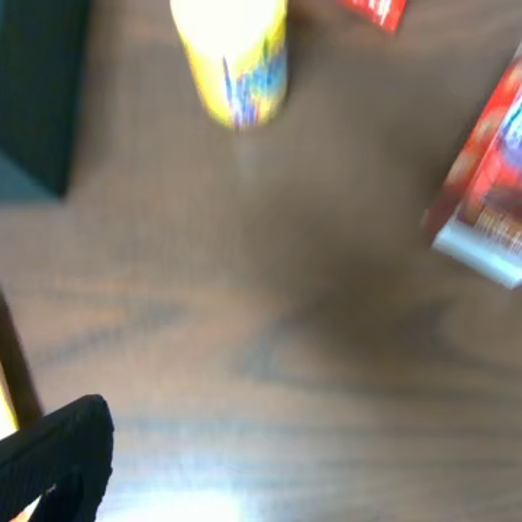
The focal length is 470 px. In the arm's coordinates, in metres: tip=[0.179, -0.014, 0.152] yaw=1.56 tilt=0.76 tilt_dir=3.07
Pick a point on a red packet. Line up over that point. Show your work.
Red packet: pixel (518, 187)
Going straight down, the gripper lands at: (313, 424)
Gap right in the image ≈ 0.108 m
Gap up in the image ≈ 0.123 m
Image right, in the arm's axes = (cos(yaw), sin(yaw)) = (cos(1.56), sin(1.56)) = (0.011, 1.000)
Image up, in the arm's axes = (-sin(yaw), cos(yaw)) = (-1.000, 0.011)
Move = gap right × image right + gap up × image up = 0.108 × (0.011, 1.000) + 0.123 × (-1.000, 0.011) = (-0.122, 0.109) m
New position = tip + move = (0.179, -0.014) + (-0.122, 0.109) = (0.057, 0.095) m
Length of the move = √((-0.122)² + 0.109²) = 0.164 m
Lined up before the move (within 0.02 m)? 0.164 ≥ 0.02, so no
